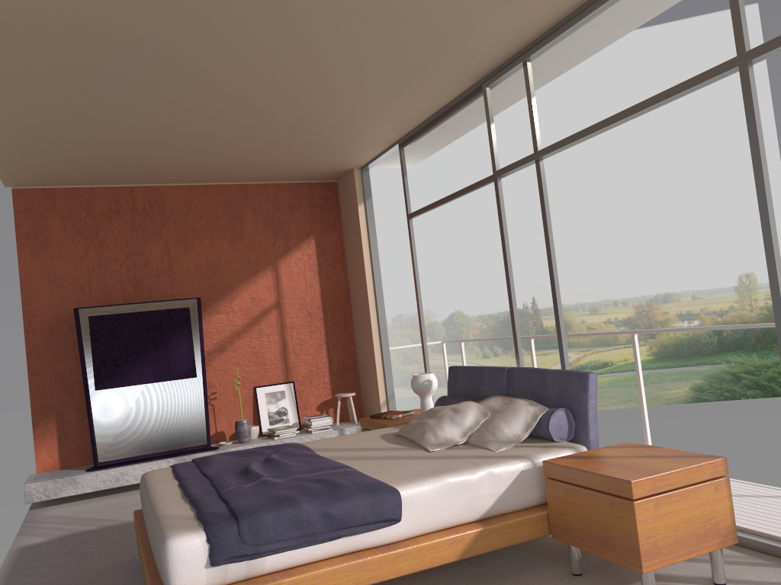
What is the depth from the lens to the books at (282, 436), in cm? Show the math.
Opposite edges: (267, 437), (296, 433)
Real span across the view ~ 32.2 cm
Span in the image = sqrt((296 - 267)**2 + (437 - 433)**2) = 29 px
Focal length ~ 680 px
Distance = focal length * real span / span in the image = 680 * 32.2 / 29 = 755.0 cm
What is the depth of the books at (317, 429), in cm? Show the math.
Opposite edges: (307, 430), (332, 427)
Real span across the view ~ 28.7 cm
Span in the image = sqrt((332 - 307)**2 + (430 - 427)**2) = 25 px
Distance = focal length * real span / span in the image = 680 * 28.7 / 25 = 780.6 cm
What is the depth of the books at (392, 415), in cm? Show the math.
Opposite edges: (370, 415), (413, 414)
Real span across the view ~ 36.6 cm
Span in the image = sqrt((413 - 370)**2 + (415 - 414)**2) = 43 px
Distance = focal length * real span / span in the image = 680 * 36.6 / 43 = 578.8 cm
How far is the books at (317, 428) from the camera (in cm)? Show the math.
Opposite edges: (307, 430), (332, 427)
Real span across the view ~ 27.7 cm
Span in the image = sqrt((332 - 307)**2 + (430 - 427)**2) = 25 px
Distance = focal length * real span / span in the image = 680 * 27.7 / 25 = 753.4 cm
